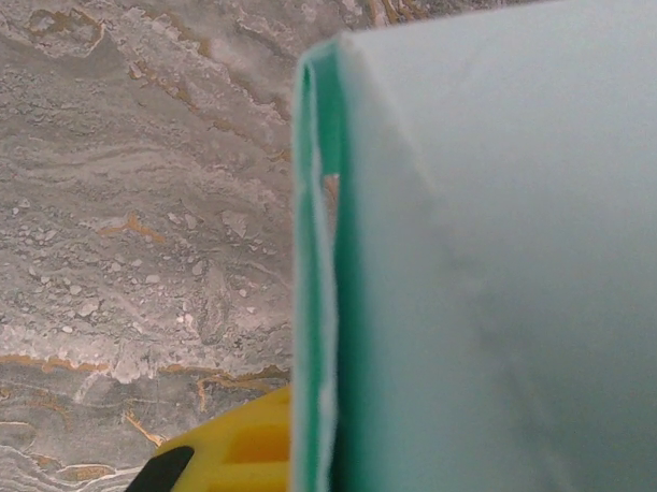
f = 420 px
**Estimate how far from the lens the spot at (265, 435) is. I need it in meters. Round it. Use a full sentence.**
The estimated depth of the spot at (265, 435) from the camera is 0.07 meters.

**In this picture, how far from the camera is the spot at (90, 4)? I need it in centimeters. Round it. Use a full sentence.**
The camera is separated from the spot at (90, 4) by 14 centimeters.

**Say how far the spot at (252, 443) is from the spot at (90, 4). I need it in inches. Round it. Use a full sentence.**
The 3D distance between the spot at (252, 443) and the spot at (90, 4) comes to 6 inches.

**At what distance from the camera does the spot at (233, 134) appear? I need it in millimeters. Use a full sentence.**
Looking through the camera, the spot at (233, 134) is about 156 millimeters away.

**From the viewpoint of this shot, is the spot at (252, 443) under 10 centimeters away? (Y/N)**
Y

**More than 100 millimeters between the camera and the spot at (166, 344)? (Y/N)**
Y

